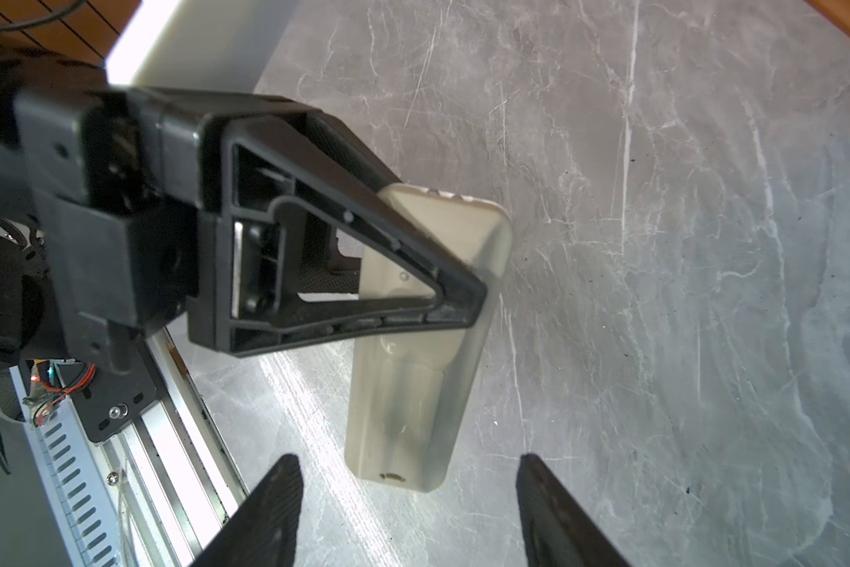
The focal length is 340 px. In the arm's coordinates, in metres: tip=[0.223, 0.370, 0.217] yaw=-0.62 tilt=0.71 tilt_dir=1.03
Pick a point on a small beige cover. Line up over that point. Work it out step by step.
Small beige cover: pixel (414, 370)
Going straight down, the gripper lands at: (418, 439)
Error right in the picture ≈ -0.001 m
Error up in the picture ≈ 0.025 m
Picture right, in the arm's axes = (cos(yaw), sin(yaw)) = (cos(-0.62), sin(-0.62)) = (0.814, -0.581)
Picture up, in the arm's axes = (-sin(yaw), cos(yaw)) = (0.581, 0.814)
Move = error right * picture right + error up * picture up = -0.001 * (0.814, -0.581) + 0.025 * (0.581, 0.814) = (0.014, 0.021) m
New position = tip + move = (0.223, 0.370) + (0.014, 0.021) = (0.237, 0.391) m
Length of the move = sqrt(0.014^2 + 0.021^2) = 0.025 m
Lined up to begin with (within 0.02 m)? 0.025 >= 0.02, so no
